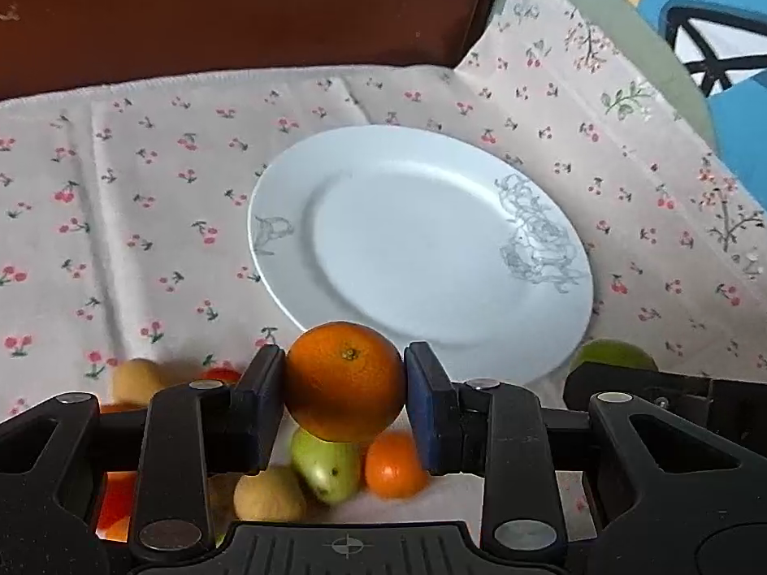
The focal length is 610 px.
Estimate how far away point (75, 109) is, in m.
0.378
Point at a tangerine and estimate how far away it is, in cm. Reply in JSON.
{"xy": [346, 386], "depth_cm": 13.4}
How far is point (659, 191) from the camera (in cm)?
37.4
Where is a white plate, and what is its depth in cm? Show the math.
Location: (405, 231)
Edge pixels: (253, 193), (591, 304)
Size in pixels = √((591 - 253)² + (304 - 193)²) = 356 px
True size ≈ 20.3 cm
Depth = focal length × true size / size in pixels = 610 × 20.3 / 356 = 34.8 cm
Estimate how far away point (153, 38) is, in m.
0.392
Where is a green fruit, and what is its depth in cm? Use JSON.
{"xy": [328, 466], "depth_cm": 22.2}
